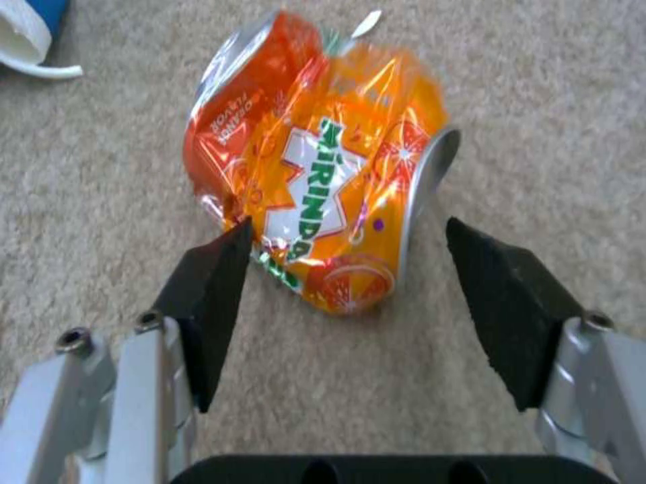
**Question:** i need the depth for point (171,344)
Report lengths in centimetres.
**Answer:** Around 7.8 cm.

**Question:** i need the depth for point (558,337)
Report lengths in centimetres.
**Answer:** Around 8.3 cm.

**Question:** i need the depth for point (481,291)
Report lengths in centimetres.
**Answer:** Around 11.3 cm.

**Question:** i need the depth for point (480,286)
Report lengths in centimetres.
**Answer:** Around 11.3 cm.

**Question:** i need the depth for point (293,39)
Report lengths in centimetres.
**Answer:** Around 15.8 cm.

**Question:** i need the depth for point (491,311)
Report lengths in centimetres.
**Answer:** Around 10.6 cm.

